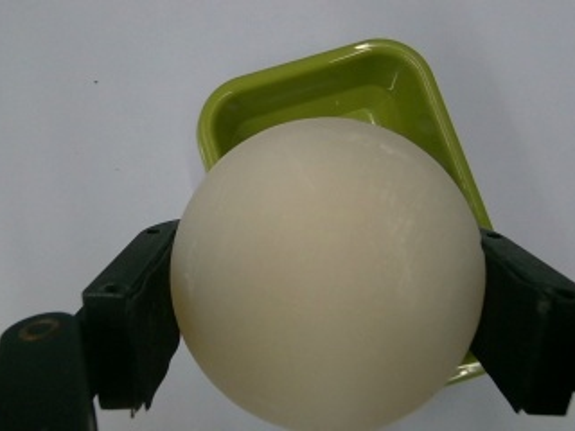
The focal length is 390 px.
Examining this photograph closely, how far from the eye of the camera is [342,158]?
0.243 ft

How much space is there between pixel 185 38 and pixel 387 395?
180 mm

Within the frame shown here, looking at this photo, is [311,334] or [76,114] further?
[76,114]

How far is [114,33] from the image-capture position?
0.623 ft

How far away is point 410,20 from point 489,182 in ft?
0.282

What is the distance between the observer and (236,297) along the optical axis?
0.074 meters

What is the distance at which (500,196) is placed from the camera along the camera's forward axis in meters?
0.175

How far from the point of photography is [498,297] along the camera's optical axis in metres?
0.078

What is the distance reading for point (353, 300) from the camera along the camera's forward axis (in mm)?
71

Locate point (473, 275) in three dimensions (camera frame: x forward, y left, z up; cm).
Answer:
(7.9, -3.7, -1.2)

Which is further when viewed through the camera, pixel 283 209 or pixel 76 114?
pixel 76 114

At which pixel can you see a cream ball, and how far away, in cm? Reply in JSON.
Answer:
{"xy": [326, 270], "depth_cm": 7.1}

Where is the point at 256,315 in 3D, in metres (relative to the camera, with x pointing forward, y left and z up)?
(0.073, 0.006, -0.019)

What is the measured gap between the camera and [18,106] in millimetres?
184

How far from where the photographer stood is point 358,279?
0.232 feet

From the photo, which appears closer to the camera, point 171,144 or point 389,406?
point 389,406

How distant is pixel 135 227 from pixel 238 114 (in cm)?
6.9
